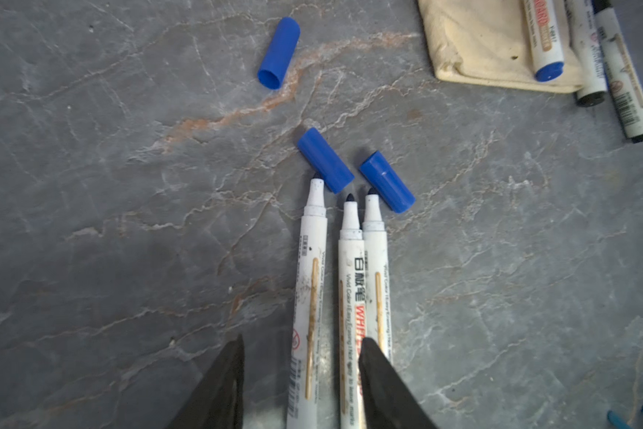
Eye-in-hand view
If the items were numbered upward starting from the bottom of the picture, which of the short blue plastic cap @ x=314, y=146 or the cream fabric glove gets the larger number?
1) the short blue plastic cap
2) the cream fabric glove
2
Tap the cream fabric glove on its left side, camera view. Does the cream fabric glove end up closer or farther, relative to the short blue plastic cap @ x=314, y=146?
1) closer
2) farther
2
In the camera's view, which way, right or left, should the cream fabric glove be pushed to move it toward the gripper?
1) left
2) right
1
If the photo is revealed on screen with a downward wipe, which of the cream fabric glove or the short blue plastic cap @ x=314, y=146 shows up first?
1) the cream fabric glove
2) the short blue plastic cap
1
